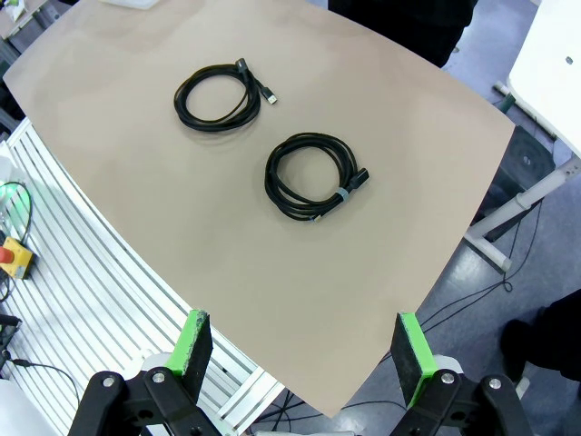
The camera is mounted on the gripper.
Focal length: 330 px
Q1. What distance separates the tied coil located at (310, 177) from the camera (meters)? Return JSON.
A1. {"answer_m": 0.482}

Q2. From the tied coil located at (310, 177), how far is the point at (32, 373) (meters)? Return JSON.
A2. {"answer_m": 0.769}

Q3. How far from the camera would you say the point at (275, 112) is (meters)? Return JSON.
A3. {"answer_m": 0.517}

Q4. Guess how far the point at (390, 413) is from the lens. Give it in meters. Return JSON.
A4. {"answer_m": 1.168}

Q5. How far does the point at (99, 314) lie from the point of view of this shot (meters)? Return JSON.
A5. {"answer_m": 0.578}

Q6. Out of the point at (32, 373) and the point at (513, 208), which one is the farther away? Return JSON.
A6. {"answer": "point at (513, 208)"}

